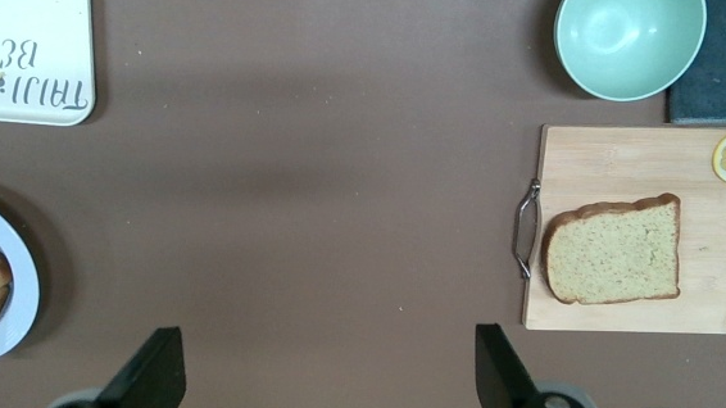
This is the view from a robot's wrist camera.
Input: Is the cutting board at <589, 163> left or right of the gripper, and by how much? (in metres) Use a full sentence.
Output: The TCP must translate sideways to align with the cutting board at <589, 163>, by 0.25 metres to the right.
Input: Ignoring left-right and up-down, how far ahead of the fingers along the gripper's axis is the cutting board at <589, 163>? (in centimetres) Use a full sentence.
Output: Only counting the approach direction, the cutting board at <589, 163> is forward of the fingertip plane by 36 centimetres.
